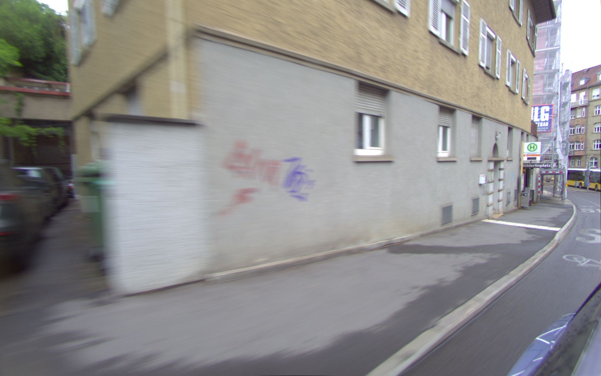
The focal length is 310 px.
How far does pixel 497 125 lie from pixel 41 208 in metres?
14.8

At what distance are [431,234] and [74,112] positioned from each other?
11986mm

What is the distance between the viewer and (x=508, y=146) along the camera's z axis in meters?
14.0

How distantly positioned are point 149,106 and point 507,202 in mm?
15216

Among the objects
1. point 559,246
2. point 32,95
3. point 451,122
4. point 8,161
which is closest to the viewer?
point 8,161

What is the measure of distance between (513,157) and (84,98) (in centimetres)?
1734

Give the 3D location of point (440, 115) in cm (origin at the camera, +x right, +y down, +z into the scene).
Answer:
(410, -189, 886)

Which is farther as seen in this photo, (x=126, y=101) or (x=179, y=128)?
(x=126, y=101)

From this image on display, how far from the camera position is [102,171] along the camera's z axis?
11.4 ft

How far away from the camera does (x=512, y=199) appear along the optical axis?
14.9 metres

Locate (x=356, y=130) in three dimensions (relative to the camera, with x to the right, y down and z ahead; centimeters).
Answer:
(130, -113, 675)

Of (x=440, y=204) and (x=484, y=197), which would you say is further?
(x=484, y=197)

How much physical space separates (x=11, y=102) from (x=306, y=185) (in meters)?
20.3

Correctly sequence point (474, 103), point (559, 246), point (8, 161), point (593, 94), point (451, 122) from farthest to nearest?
point (593, 94), point (474, 103), point (451, 122), point (559, 246), point (8, 161)

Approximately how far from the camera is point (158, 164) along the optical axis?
3.55 meters

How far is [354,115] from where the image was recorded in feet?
19.1

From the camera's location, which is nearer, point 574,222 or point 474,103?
point 474,103

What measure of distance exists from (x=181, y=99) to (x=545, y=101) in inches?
1449

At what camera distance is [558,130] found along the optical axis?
29155 millimetres

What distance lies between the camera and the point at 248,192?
4312 mm

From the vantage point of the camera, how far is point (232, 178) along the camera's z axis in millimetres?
4108

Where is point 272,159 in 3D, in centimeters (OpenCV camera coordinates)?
(-35, -35, 455)

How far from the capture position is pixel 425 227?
8.04 meters
